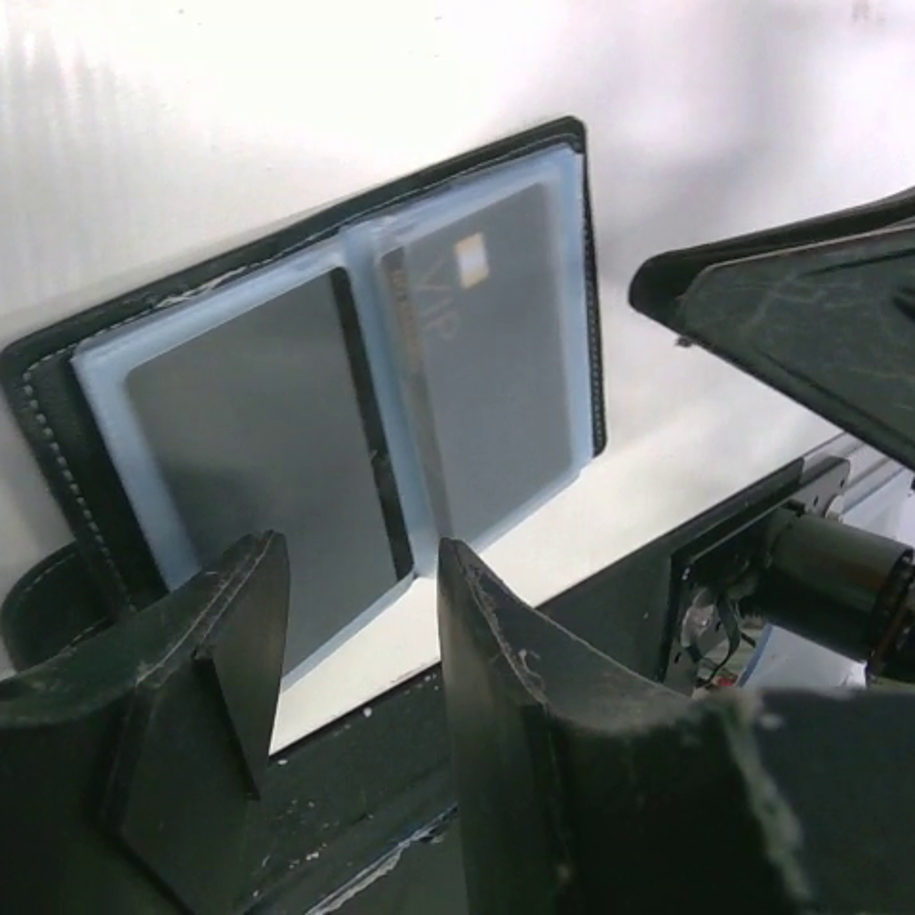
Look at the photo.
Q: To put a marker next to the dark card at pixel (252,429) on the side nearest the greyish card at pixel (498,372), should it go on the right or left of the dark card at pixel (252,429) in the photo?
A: right
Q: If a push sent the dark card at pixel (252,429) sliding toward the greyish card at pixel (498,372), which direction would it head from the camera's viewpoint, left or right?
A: right
